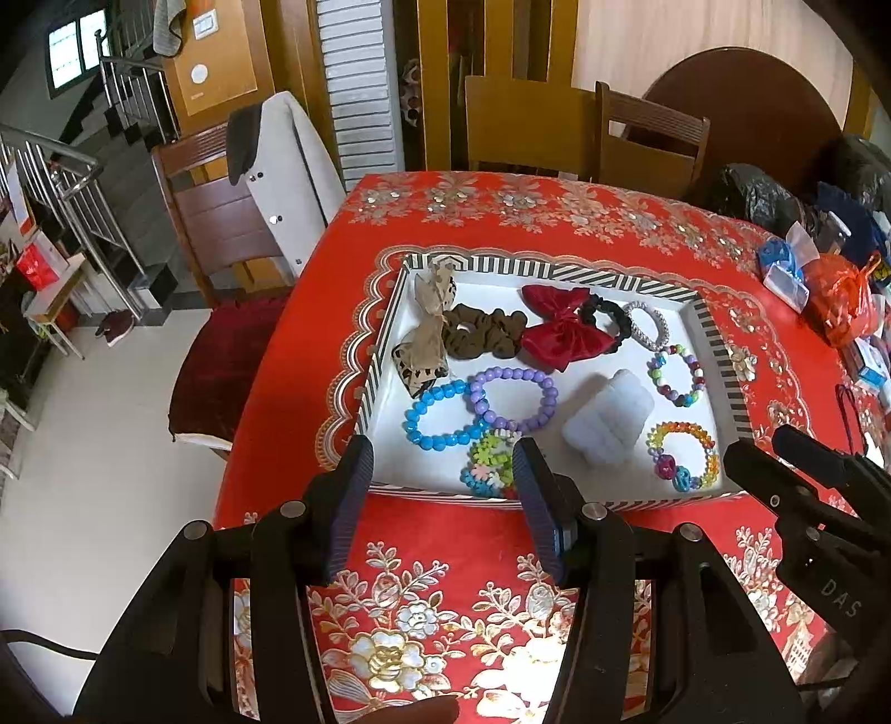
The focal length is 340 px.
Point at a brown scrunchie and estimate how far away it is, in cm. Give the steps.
Position in the image: (496, 333)
Edge pixels: (443, 329), (520, 338)
Apparent size = sqrt((520 - 443)**2 + (338 - 329)**2) = 78 px
Physical size ~ 6.6 cm
Depth = focal length * physical size / apparent size = 340 * 6.6 / 78 = 28.8 cm
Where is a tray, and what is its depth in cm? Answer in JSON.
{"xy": [487, 280], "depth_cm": 34.1}
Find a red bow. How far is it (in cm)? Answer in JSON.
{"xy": [561, 340], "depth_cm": 28.5}
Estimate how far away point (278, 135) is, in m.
0.57
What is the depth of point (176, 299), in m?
1.52
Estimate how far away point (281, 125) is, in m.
0.55
